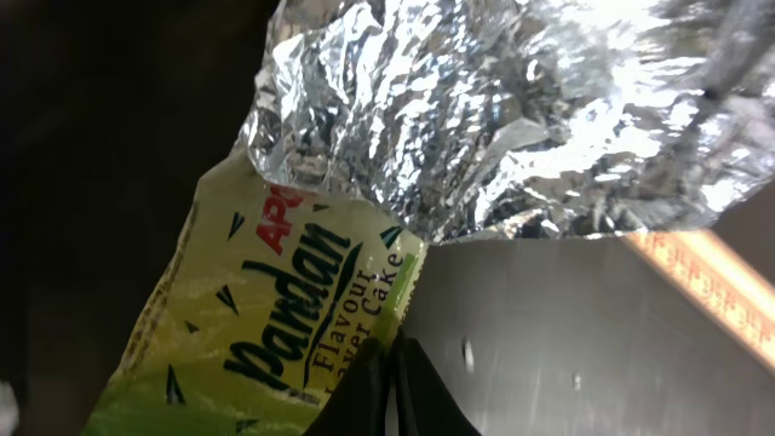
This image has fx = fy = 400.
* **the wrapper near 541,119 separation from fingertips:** 7 cm.
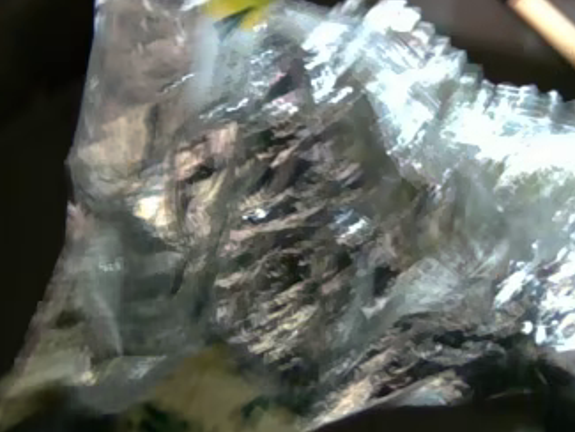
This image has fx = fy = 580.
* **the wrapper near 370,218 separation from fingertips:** 3 cm.
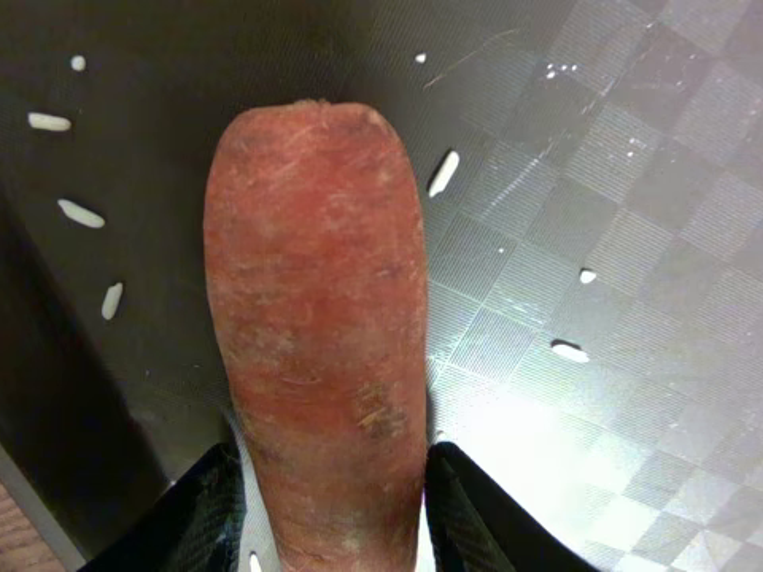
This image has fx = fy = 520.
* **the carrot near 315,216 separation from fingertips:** 6 cm.
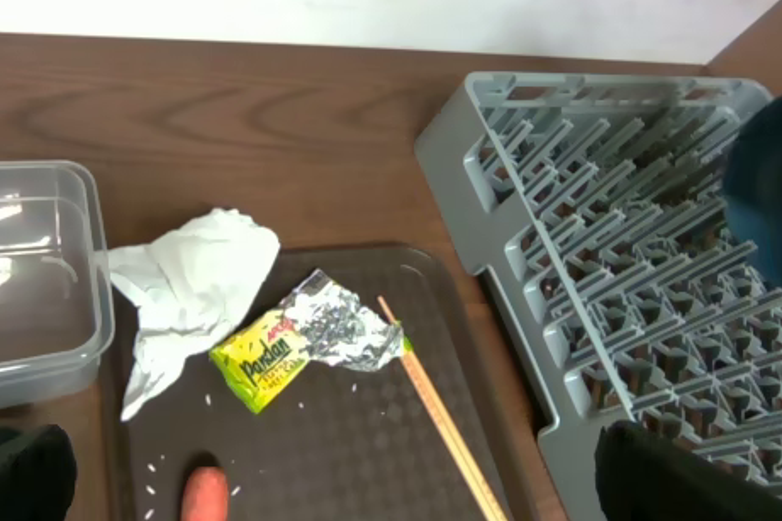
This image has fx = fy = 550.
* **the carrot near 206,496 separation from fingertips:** 29 cm.
